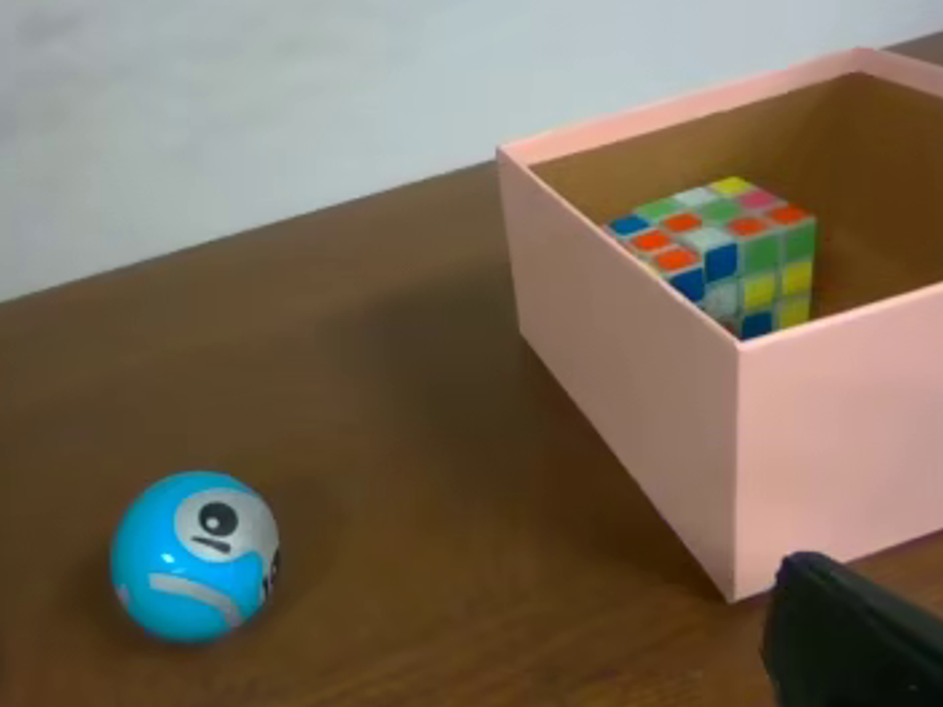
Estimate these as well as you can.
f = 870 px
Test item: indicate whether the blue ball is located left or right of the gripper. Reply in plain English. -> Left, no doubt.
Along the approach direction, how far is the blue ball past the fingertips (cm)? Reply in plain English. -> The blue ball: 14.6 centimetres.
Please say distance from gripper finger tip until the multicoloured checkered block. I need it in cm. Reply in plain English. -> About 31.8 centimetres.
